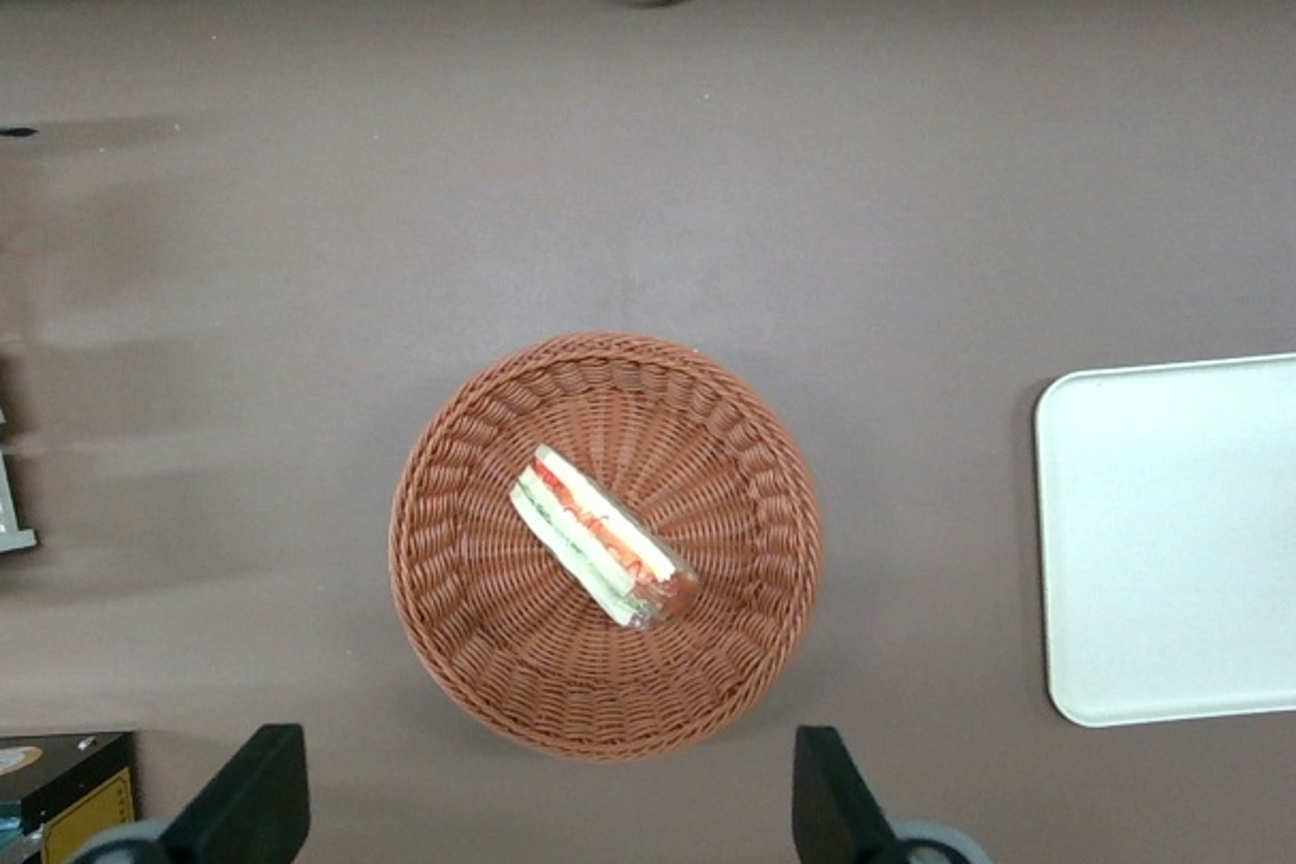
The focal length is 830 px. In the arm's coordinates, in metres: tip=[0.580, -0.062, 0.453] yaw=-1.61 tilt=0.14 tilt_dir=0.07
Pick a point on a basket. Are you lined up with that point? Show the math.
Basket: pixel (639, 410)
Going straight down, the gripper lands at: (604, 541)
Error right in the image ≈ 0.024 m
Error up in the image ≈ 0.084 m
Image right, in the arm's axes = (cos(yaw), sin(yaw)) = (cos(-1.61), sin(-1.61)) = (-0.039, -0.999)
Image up, in the arm's axes = (-sin(yaw), cos(yaw)) = (0.999, -0.039)
Move = error right × image right + error up × image up = 0.024 × (-0.039, -0.999) + 0.084 × (0.999, -0.039) = (0.083, -0.027) m
Target = tip + move = (0.580, -0.062) + (0.083, -0.027) = (0.663, -0.089) m
Length of the move = √(0.083² + (-0.027)²) = 0.087 m
Lined up (within 0.02 m)? 0.087 ≥ 0.02, so no
